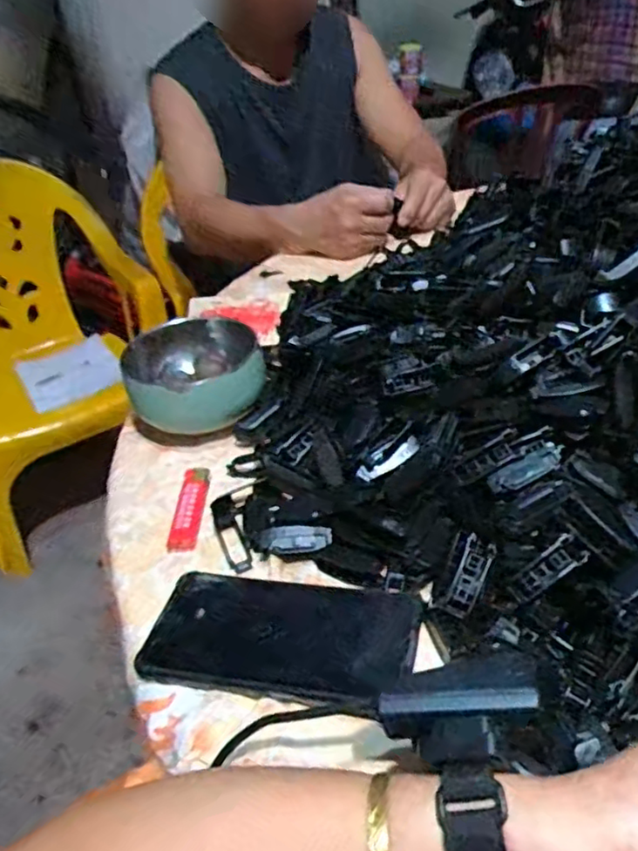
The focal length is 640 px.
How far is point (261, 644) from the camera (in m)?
0.384
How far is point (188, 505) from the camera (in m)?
0.479
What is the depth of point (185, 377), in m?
0.540
